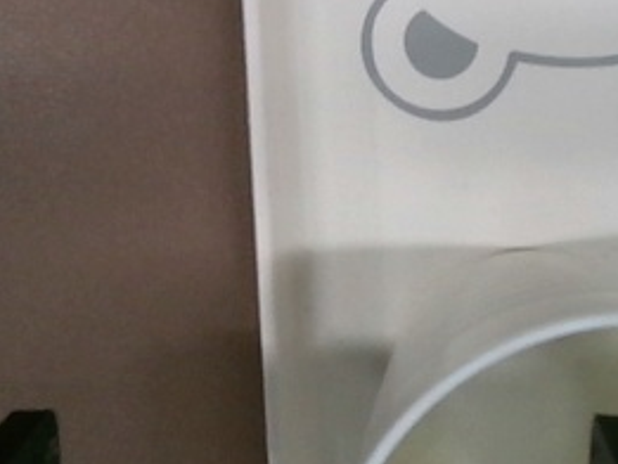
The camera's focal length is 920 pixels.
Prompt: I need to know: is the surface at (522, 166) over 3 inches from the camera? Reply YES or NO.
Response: YES

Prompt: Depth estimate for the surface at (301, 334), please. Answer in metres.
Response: About 0.199 metres

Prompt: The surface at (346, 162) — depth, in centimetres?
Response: About 19.3 centimetres

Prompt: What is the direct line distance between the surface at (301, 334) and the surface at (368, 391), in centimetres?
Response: About 1.9 centimetres

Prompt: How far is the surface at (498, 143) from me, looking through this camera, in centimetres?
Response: About 19.0 centimetres

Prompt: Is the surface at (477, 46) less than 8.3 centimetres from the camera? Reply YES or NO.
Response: NO

